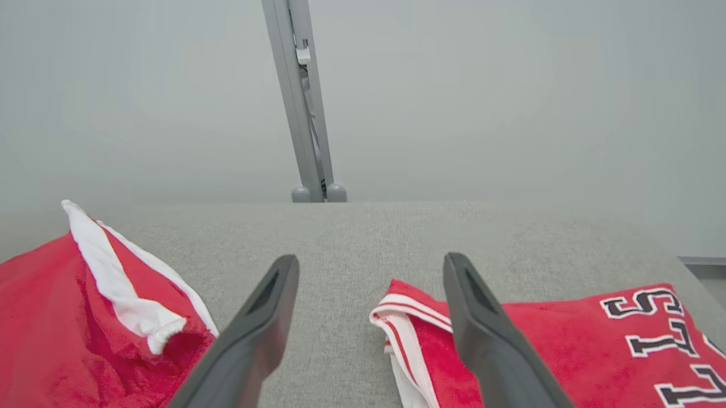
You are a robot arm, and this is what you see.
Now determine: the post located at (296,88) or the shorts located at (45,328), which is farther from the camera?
the post
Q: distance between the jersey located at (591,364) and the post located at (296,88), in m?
0.550 m
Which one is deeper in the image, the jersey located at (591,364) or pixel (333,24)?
pixel (333,24)
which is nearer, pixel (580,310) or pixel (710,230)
pixel (580,310)
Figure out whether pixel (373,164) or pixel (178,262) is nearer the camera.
pixel (178,262)
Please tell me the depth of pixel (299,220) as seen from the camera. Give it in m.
0.397 m
